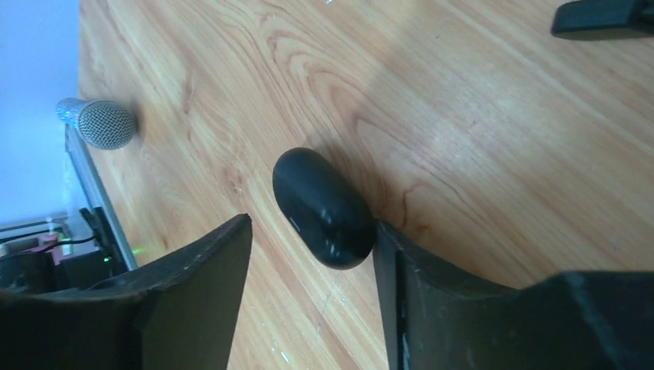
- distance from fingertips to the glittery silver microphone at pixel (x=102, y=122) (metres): 0.285
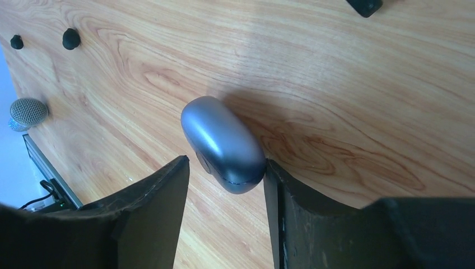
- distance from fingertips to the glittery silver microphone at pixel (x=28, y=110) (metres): 0.444
